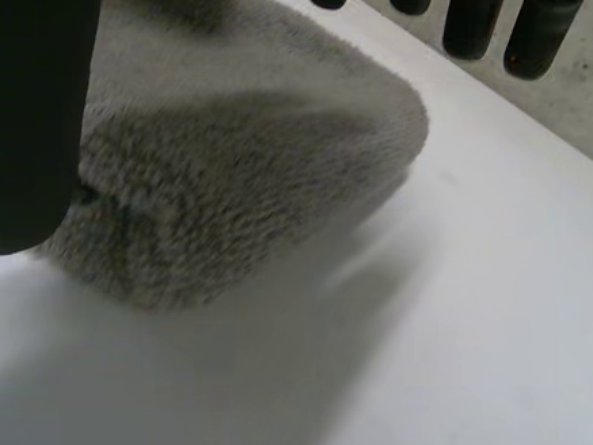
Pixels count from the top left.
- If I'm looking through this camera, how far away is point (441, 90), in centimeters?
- Around 54.3 cm.
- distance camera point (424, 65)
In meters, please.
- About 0.580 m from the camera.
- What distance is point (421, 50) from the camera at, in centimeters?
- Looks like 62.1 cm.
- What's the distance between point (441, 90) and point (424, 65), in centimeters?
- I get 5.3 cm.
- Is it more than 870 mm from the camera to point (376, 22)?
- no
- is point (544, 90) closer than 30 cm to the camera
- no
